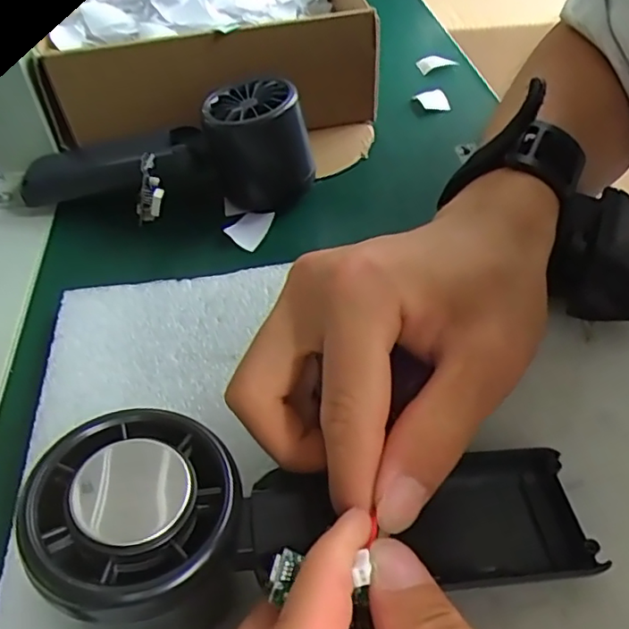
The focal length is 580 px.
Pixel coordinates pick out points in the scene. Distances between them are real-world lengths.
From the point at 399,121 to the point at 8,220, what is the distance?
0.255 metres

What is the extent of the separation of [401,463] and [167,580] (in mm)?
65

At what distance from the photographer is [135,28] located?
0.354 metres

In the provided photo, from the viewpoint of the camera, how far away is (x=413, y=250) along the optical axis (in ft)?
0.573

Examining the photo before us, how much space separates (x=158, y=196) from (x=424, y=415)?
0.208m

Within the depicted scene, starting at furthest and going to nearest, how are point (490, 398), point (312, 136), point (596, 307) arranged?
point (312, 136), point (596, 307), point (490, 398)

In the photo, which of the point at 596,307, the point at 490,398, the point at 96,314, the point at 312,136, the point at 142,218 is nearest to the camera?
the point at 490,398

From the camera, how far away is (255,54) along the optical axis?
0.344 m

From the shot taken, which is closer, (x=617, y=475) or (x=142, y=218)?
(x=617, y=475)

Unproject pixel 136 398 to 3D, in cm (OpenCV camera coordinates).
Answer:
(-7.3, 3.4, 23.7)

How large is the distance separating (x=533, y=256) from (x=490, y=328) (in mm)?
48

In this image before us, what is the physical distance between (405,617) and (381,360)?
0.208 ft

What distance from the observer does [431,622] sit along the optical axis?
12.4 cm

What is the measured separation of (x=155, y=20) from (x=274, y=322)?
10.56 inches

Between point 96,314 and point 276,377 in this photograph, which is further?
point 96,314

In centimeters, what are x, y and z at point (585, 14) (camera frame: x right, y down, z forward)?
(14.3, -15.8, 30.5)

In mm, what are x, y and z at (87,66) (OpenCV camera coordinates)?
(-130, -142, 332)

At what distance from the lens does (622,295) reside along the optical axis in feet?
0.766

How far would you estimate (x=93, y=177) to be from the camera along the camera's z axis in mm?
331

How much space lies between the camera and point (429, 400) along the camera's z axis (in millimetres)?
160

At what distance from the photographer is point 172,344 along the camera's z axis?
10.02 inches

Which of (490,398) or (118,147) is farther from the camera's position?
(118,147)

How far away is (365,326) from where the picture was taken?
0.526 ft
